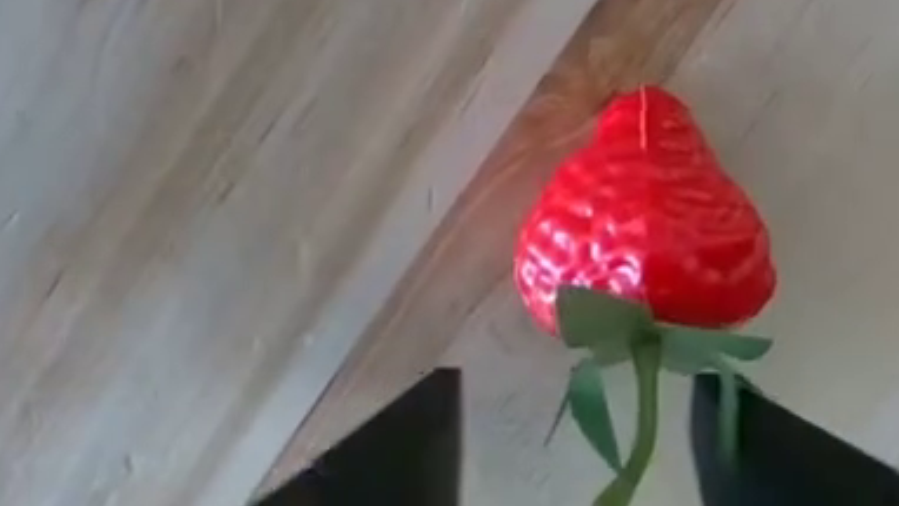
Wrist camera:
**How far above or below the gripper's pointing line does the red strawberry seen at [643, 234] sit in the in-hand camera in cm?**
Up 3.1 centimeters

**What is the depth value of the red strawberry seen at [643, 234] in cm?**
8.5 centimeters

**The red strawberry seen at [643, 234], left or right of the fingertips, and how much in cm?**
Right 0.6 centimeters

